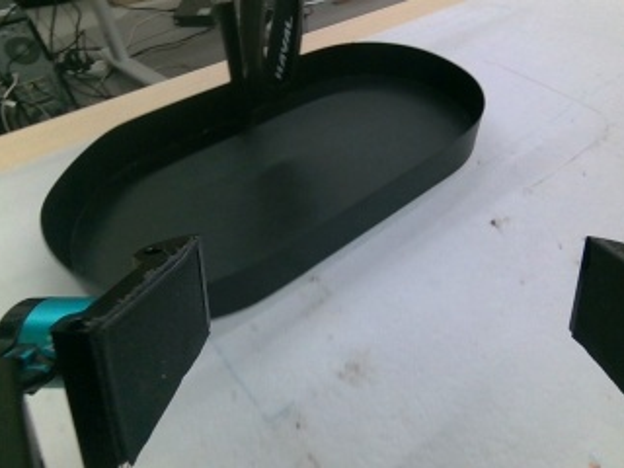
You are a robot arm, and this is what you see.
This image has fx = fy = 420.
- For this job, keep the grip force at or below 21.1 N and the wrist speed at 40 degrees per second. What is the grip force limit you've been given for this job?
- 21.1 N
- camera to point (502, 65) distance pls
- 0.376m.
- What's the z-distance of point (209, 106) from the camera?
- 0.311m.
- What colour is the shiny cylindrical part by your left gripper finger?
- Teal blue
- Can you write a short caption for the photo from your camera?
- An empty black oval tray sits on a white tabletop in front of an open gripper.
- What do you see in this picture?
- Between and beyond my dark gripper fingers is a white, slightly stained work surface holding a long black tray with rounded ends, with another dark gripper-like part reaching into it and cables in the background.
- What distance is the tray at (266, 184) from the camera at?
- 0.280m.
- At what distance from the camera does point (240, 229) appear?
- 0.255m.
